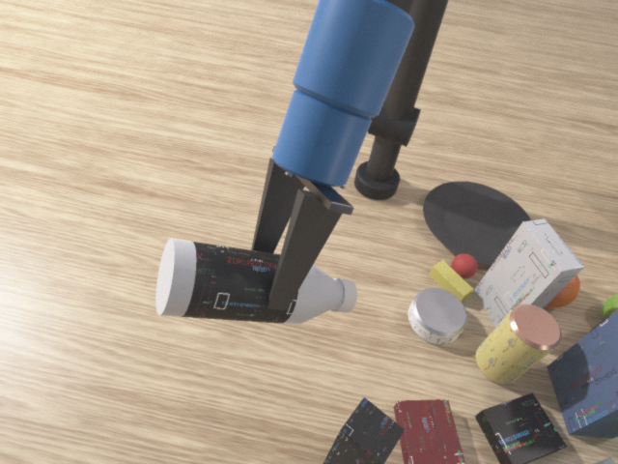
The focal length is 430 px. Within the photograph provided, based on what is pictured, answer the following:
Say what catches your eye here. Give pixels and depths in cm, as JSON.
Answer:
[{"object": "box", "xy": [527, 271], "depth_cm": 59.7}, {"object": "plate", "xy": [472, 218], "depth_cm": 83.2}]

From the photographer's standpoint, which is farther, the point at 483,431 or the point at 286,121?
the point at 483,431

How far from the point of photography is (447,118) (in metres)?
1.061

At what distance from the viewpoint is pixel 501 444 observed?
1.770 feet

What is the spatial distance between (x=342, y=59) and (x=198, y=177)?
2.061 ft

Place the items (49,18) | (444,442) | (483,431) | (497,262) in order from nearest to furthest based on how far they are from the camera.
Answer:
(444,442)
(483,431)
(497,262)
(49,18)

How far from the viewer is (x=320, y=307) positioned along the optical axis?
0.348 metres

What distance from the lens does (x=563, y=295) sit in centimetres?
66.6

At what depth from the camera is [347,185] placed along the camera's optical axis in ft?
2.841

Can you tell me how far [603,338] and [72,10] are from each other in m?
1.492

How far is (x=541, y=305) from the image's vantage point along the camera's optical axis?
61.7 cm

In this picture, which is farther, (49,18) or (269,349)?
(49,18)

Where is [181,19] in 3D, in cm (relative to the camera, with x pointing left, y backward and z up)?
(38.1, -126.6, 63.1)

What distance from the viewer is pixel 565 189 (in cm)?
92.4

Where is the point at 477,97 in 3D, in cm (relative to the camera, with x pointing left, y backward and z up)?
(-45.2, -114.2, 36.2)

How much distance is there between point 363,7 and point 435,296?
0.508 metres

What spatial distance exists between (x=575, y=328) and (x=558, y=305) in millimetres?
55

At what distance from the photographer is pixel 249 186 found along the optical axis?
2.745 feet
